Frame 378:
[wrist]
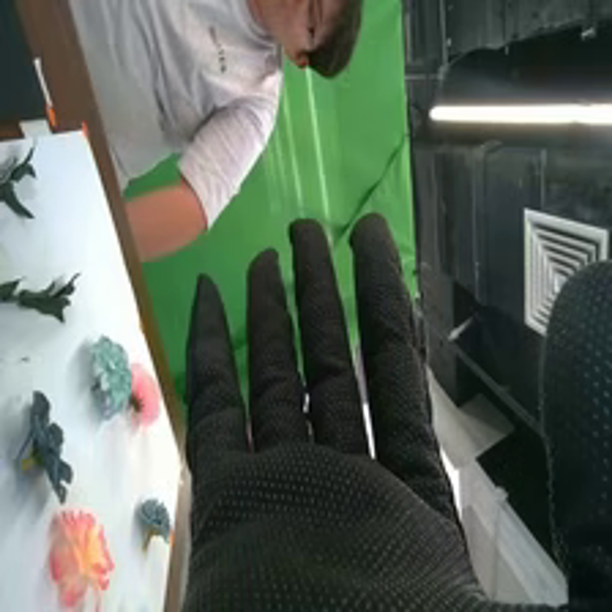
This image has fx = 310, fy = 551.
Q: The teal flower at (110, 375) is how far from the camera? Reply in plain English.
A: I'd say 0.28 meters.
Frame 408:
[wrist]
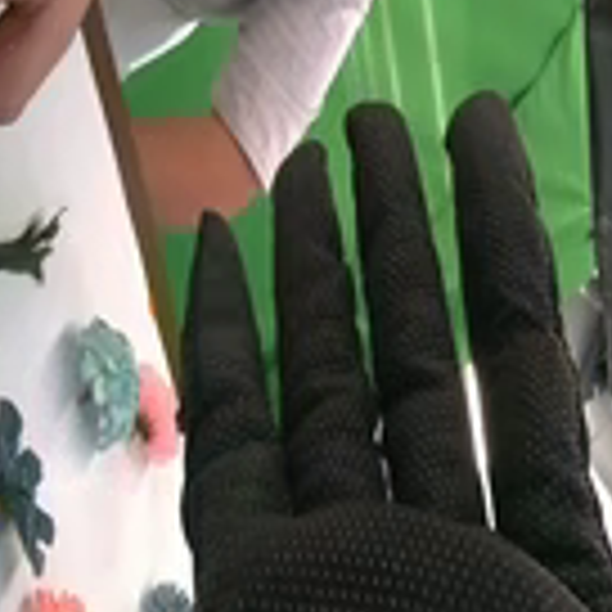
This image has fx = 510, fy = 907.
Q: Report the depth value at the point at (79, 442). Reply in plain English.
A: I'd say 0.32 meters.
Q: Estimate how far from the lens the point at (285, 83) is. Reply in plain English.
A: Maybe 0.66 meters.
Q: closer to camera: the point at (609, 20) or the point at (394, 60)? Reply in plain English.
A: It looks like the point at (394, 60) is nearer.
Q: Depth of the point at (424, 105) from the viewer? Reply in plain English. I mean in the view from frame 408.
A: Looks like 1.46 meters.
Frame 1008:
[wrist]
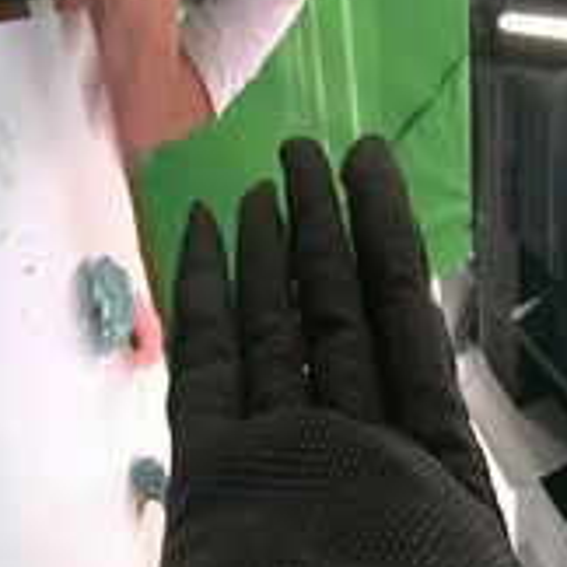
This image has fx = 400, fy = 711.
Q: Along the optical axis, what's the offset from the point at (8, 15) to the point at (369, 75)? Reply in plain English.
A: It's 1.20 meters deeper.
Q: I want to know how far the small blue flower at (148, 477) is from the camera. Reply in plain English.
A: The depth is 0.35 meters.
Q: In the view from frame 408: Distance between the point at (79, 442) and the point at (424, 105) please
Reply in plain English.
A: Close to 1.30 meters.
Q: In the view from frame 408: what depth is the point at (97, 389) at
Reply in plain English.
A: Roughly 0.31 meters.
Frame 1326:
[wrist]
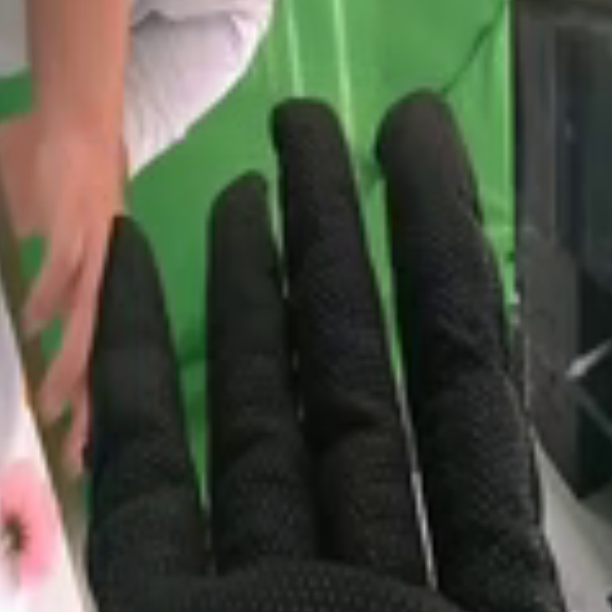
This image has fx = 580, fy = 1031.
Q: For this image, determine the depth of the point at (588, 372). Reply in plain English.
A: Roughly 2.83 meters from the viewpoint.
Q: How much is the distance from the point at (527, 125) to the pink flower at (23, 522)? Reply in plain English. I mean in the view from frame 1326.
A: Somewhere around 2.76 meters.
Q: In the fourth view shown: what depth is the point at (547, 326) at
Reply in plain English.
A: Estimated at 2.99 meters.
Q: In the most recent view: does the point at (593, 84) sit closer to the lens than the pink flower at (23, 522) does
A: No.
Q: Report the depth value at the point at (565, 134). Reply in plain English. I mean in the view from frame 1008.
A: Its depth is about 1.99 meters.
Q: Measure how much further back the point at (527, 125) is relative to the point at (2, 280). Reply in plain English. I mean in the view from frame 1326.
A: 2.33 meters.
